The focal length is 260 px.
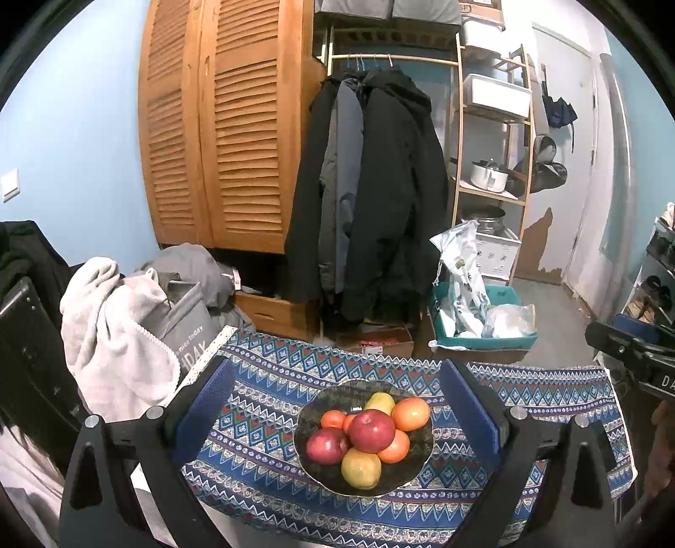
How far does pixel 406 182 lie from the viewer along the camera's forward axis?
2.112ft

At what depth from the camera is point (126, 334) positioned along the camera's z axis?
1.204ft

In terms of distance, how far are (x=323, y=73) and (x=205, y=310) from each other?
2.801ft

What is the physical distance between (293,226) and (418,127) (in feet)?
1.648

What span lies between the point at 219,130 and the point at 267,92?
0.700ft

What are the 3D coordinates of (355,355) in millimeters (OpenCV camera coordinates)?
(45, 162, 575)

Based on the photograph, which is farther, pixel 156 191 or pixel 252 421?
pixel 156 191

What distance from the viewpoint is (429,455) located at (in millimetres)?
334

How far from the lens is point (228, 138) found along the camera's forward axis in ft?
2.308

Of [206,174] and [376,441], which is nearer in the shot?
[376,441]

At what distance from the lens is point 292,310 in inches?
39.58

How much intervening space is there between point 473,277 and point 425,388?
0.459m

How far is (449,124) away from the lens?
2.932 feet

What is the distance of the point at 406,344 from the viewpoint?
0.907 m

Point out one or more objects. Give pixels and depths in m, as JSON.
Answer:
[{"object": "wooden wardrobe", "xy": [219, 125], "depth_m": 0.684}, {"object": "teal bin", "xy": [477, 325], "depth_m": 0.709}, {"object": "blue patterned cloth", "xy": [261, 421], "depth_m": 0.449}, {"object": "red apple", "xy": [371, 430], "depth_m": 0.333}, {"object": "shelf rack", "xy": [493, 139], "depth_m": 0.867}, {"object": "dark plate", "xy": [324, 405], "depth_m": 0.461}]

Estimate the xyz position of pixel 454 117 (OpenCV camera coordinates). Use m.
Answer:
(0.519, -0.729, 0.867)

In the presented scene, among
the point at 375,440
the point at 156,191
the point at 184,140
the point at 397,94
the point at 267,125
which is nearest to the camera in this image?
the point at 375,440

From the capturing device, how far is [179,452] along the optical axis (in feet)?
0.191
